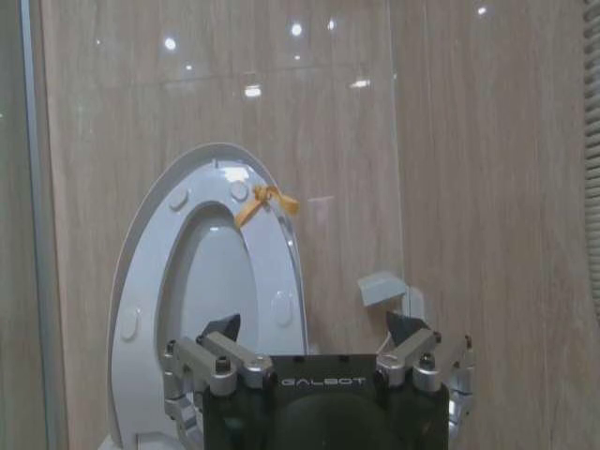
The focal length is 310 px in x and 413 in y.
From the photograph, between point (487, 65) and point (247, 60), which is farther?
point (247, 60)

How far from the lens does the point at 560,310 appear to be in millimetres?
347

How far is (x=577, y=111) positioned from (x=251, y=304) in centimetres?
54.9

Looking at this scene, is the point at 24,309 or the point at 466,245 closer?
the point at 466,245

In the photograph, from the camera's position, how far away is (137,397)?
0.57 meters

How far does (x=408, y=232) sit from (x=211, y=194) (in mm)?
546

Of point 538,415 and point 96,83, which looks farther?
point 96,83

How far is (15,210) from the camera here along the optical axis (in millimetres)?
867

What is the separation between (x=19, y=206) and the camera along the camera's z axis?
0.88 meters

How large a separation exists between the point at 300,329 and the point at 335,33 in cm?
70.4

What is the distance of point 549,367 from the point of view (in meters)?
0.36

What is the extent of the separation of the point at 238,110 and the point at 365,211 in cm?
45.4

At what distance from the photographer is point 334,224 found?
36.84 inches

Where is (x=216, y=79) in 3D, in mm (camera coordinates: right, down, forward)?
(-262, -341, 931)

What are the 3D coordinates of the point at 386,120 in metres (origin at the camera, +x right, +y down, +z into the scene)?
(0.263, -0.247, 0.934)

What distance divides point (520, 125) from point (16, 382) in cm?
126.6

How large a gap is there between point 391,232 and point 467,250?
0.38 m

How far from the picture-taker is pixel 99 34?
3.054 feet

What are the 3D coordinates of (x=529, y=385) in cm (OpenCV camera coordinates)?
(30.5, 16.0, 40.0)

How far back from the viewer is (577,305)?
324mm

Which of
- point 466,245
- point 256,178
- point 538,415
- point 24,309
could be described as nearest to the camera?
point 538,415

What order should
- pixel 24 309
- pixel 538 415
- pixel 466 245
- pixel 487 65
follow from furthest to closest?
1. pixel 24 309
2. pixel 466 245
3. pixel 487 65
4. pixel 538 415

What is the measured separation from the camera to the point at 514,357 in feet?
1.41
